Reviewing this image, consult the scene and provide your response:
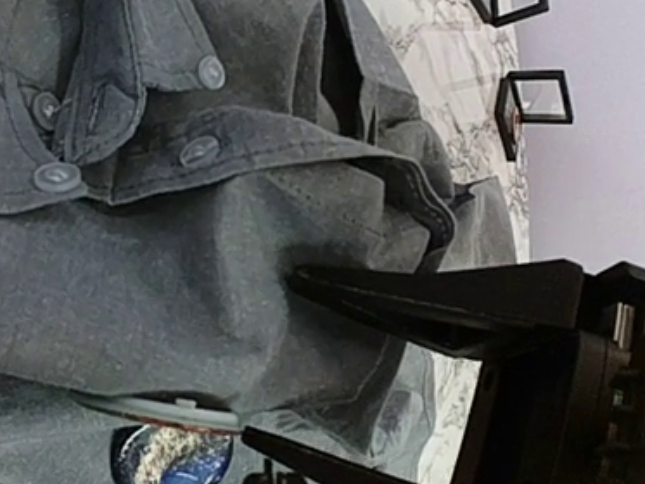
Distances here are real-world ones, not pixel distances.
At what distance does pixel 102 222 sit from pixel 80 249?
0.013m

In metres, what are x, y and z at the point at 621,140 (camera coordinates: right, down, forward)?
(0.398, -0.125, 0.697)

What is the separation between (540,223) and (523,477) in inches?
26.62

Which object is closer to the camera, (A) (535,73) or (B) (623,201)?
(A) (535,73)

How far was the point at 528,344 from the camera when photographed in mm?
161

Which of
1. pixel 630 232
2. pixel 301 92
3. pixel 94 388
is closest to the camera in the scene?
pixel 94 388

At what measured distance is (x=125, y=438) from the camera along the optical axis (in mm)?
174

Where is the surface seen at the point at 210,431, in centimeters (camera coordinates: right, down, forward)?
(-2.8, 5.0, 14.5)

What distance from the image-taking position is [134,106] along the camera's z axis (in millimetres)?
144

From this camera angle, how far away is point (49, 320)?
0.115m

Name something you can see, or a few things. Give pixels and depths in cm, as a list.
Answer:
- blue brooch (170,464): 18.4 cm

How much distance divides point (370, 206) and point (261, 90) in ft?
0.238

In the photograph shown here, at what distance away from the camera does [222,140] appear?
0.151 m

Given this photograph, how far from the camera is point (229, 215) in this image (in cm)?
14.7

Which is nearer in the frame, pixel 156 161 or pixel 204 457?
pixel 156 161

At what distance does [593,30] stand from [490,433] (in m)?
0.706

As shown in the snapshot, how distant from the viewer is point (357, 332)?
18.3 cm

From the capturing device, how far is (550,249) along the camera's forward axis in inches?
29.87
